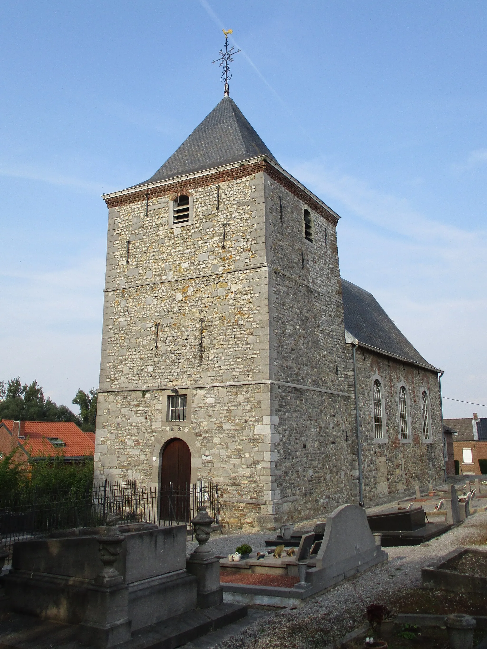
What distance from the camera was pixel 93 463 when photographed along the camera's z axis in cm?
1495

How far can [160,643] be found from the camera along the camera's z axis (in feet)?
15.6

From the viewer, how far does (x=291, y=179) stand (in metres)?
14.8

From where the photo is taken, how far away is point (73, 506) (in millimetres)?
10922

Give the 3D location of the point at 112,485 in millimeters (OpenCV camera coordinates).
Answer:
(-3307, 4072, 13305)

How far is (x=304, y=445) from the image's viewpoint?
13.4 metres

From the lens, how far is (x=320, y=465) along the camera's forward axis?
45.9ft

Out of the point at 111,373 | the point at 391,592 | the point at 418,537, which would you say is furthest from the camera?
the point at 111,373

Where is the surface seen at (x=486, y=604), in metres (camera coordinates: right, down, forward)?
(2.67, 3.08, 5.80)

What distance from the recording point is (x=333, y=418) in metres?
15.1

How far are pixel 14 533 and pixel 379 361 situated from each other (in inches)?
499

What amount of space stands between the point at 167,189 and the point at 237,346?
17.1 ft

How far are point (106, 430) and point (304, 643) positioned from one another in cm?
1010

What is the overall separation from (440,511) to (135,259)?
10.6 m

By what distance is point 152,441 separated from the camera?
13.5m

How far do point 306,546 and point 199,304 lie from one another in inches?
301

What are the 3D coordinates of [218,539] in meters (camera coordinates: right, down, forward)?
(-0.53, 4.52, 11.09)

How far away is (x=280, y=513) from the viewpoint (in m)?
11.9

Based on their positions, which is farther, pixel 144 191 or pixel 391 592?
pixel 144 191

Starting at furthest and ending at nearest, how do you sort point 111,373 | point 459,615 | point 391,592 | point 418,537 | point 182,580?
point 111,373
point 418,537
point 391,592
point 182,580
point 459,615

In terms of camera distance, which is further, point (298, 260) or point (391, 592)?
point (298, 260)

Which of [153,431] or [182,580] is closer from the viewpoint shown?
[182,580]

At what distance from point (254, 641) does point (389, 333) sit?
19.0m
